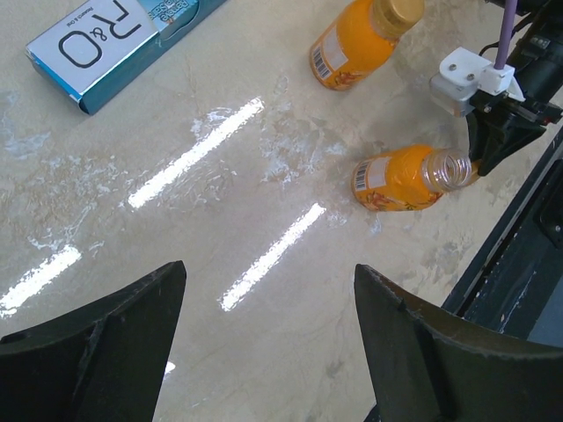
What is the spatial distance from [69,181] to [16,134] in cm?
5.1

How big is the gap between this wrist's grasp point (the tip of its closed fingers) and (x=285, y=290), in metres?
0.20

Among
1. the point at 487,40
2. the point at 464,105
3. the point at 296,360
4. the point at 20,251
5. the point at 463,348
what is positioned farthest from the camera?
the point at 487,40

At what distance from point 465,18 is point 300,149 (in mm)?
338

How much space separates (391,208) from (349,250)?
6.4 cm

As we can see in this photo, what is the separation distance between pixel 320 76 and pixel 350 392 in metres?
0.34

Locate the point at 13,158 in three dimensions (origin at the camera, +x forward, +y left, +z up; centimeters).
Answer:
(26.3, 21.2, 4.3)

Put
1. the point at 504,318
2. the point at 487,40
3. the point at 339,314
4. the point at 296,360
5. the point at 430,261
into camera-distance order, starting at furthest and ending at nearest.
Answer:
the point at 487,40, the point at 504,318, the point at 430,261, the point at 339,314, the point at 296,360

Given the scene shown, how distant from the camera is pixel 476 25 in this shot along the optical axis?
487 mm

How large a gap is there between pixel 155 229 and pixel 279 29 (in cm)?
24.3

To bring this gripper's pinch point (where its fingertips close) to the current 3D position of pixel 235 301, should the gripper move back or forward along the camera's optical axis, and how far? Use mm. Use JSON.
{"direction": "forward", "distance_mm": 177}

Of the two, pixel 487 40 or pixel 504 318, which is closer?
pixel 504 318

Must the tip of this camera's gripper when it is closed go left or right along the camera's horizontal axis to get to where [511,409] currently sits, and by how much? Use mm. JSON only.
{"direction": "right", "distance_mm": 42}

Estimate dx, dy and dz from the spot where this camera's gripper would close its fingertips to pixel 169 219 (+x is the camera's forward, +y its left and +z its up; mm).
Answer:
(158, 97, 19)

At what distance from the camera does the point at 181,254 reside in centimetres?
30.8

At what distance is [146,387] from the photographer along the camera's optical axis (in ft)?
0.35

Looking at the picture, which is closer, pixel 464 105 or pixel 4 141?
pixel 4 141

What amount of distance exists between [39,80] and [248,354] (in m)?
0.30

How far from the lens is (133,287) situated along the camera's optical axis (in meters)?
0.11

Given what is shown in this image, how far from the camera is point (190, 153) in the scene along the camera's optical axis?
317mm

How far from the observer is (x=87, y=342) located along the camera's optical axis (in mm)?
74

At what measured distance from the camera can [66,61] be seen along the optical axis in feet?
0.81

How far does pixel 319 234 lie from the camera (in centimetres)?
36.5

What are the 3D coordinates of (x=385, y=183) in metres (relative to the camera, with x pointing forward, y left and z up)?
(0.331, -0.095, 0.029)

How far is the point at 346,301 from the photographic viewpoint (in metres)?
0.37

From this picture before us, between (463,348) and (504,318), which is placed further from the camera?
(504,318)

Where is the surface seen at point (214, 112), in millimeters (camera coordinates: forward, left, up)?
(328, 70, 97)
